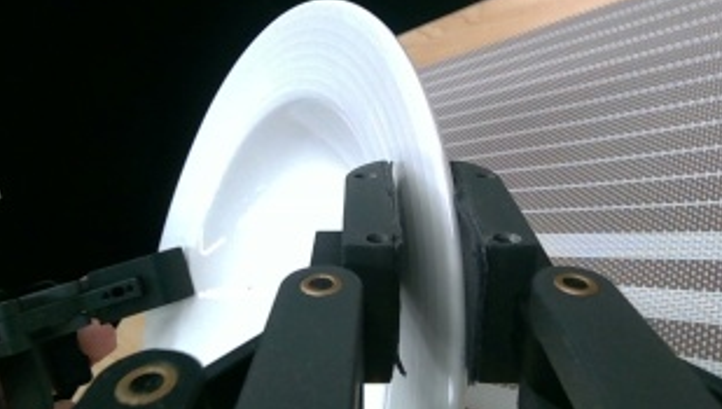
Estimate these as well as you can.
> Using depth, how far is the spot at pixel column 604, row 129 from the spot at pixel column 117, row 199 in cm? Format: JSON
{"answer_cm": 113.5}
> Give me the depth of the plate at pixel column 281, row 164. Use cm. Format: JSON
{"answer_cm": 18.9}
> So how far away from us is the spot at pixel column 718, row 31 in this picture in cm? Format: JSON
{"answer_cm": 21.6}
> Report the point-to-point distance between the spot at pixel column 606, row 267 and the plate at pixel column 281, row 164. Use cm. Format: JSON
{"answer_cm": 13.0}
